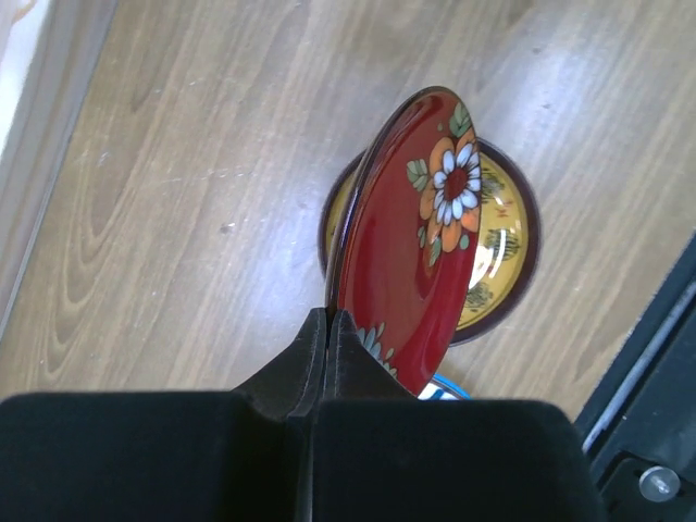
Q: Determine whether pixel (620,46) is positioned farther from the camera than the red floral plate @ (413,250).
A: yes
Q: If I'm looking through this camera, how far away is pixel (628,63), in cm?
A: 28.1 centimetres
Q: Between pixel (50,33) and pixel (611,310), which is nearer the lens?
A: pixel (50,33)
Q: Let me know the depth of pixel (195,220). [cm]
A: 31.0 centimetres
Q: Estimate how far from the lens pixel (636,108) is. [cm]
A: 28.5 centimetres
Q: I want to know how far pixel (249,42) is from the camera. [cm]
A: 28.6 centimetres
